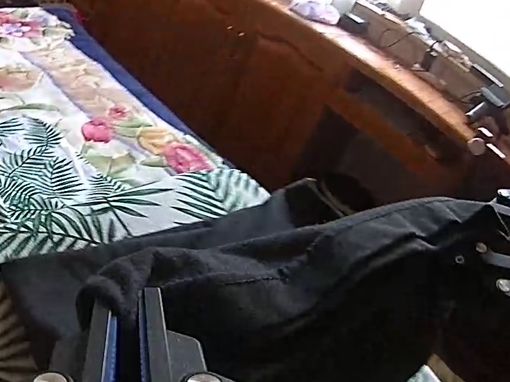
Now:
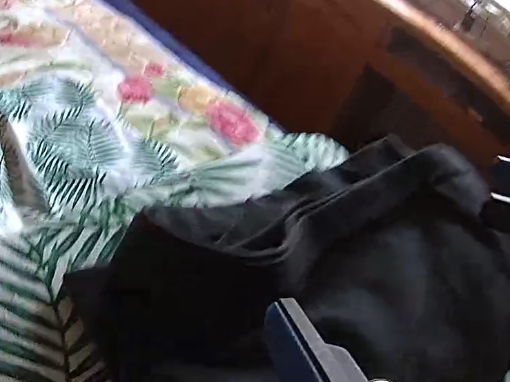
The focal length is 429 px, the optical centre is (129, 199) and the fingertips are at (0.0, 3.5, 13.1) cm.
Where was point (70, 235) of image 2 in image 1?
[9, 237]
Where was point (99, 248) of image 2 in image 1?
[30, 247]
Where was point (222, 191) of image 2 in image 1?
[136, 210]
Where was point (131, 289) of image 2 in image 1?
[48, 278]
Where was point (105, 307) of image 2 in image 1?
[28, 286]
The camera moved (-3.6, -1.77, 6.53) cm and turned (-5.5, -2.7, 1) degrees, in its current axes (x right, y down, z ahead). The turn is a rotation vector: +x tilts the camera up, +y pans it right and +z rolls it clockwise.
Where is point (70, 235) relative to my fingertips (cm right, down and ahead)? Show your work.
In image 1: (9, 237)
Lens distortion: too large to triangulate
Depth by eye ~ 20.6 cm
Right of the camera = (x - centre x) * depth / focal length = (70 - 129) * 20.6 / 429 = -2.8 cm
Down from the camera = (y - centre y) * depth / focal length = (235 - 199) * 20.6 / 429 = 1.7 cm
Offset = (right, down, depth) - fingertips = (-2.8, 1.7, 20.6) - (0.0, 3.5, 13.1) = (-2.8, -1.8, 7.5) cm
Would the fingertips close on that exact spot? no
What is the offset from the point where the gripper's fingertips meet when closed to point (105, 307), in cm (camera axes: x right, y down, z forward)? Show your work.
In image 1: (28, 286)
Lens distortion: small
Corrected for the turn = (28, 286) rotated by (5.5, 2.7, -1) degrees = (52, 245)
Shift in y = 245 - 307 = -62 px
Pixels from centre = 245 - 199 = 46 px
Depth = (focal length * move down - pixels from centre * move ahead) / shift = (429 * (-1.77) - 46 * 6.53) / (-62) = (-759.33 - 300.38) / (-62) = -1059.71 / (-62) = 17.1 cm
Right of the camera = (x - centre x) * depth / focal length = (105 - 129) * 17.1 / 429 = -1.0 cm
Down from the camera = (y - centre y) * depth / focal length = (307 - 199) * 17.1 / 429 = 4.3 cm
Offset = (right, down, depth) - fingertips = (-1.0, 4.3, 17.1) - (0.0, 3.5, 13.1) = (-1.0, 0.8, 4.0) cm
Would the fingertips close on that exact spot? no
